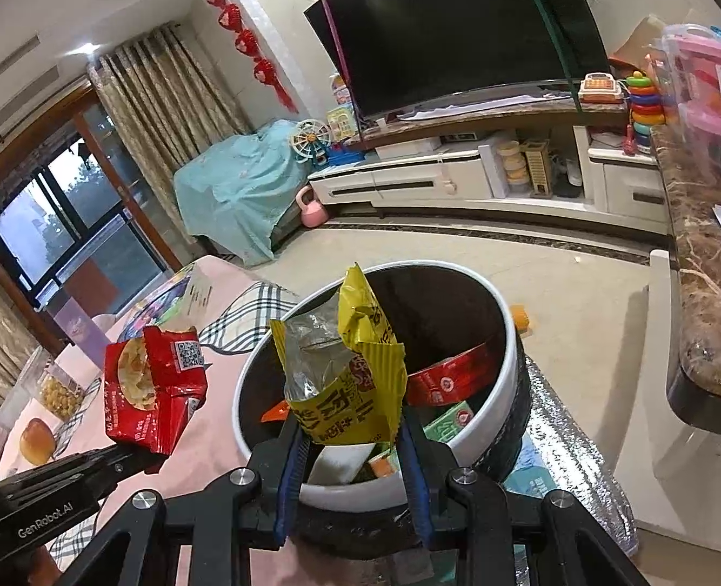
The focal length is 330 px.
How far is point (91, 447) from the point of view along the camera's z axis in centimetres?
32.4

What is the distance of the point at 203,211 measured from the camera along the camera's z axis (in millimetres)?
2086

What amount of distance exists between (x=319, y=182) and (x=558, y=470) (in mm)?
1840

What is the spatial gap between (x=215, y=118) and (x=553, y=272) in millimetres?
2762

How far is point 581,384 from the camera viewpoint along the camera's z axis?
594 mm

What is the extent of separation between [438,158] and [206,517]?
1.349m

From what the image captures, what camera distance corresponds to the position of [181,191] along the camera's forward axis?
2159 mm

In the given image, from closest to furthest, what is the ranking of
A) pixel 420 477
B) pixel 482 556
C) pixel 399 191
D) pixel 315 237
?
pixel 482 556 → pixel 420 477 → pixel 399 191 → pixel 315 237

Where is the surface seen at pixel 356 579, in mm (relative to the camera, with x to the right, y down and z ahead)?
(-1, 175, 148)

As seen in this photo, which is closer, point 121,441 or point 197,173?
point 121,441

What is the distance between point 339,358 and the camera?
0.095m

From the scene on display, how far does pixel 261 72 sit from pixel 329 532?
92.49 inches

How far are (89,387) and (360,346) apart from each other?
726mm

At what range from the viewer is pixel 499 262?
3.463 ft

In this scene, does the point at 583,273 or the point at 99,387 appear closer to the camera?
the point at 99,387

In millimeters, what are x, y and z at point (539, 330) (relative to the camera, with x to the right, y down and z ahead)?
(465, 87, 769)

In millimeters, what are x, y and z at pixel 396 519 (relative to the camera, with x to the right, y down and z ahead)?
(19, 109, 133)

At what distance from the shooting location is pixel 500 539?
5.0 cm

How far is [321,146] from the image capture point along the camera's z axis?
1.840 m

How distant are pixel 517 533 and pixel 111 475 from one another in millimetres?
175

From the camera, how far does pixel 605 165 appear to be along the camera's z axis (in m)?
0.736

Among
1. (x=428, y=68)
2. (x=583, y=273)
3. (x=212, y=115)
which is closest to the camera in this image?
(x=583, y=273)

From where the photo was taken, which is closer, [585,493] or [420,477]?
[420,477]
